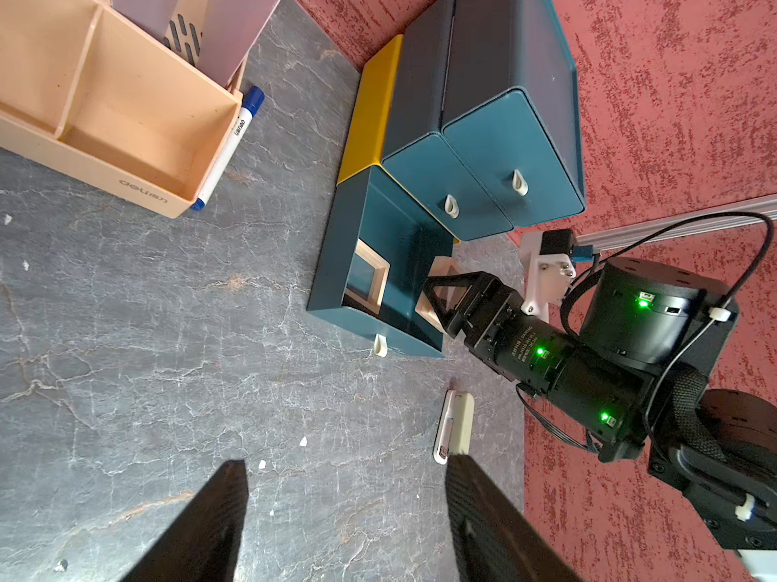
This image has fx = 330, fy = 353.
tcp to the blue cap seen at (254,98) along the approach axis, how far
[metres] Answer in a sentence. In the gripper's forward direction, the gap from the tips to the blue cap seen at (254,98) measures 0.321 m.
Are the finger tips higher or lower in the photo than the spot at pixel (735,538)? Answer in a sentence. In the photo, the finger tips appear higher than the spot at pixel (735,538).
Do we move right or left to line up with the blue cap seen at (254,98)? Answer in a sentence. To line up with the blue cap seen at (254,98), the gripper must shift left.
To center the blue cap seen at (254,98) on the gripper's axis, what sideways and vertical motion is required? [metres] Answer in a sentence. The alignment correction needed for the blue cap seen at (254,98) in the gripper's frame is 0.095 m to the left and 0.097 m up.
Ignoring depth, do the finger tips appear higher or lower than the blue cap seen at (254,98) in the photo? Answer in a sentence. In the photo, the finger tips appear lower than the blue cap seen at (254,98).
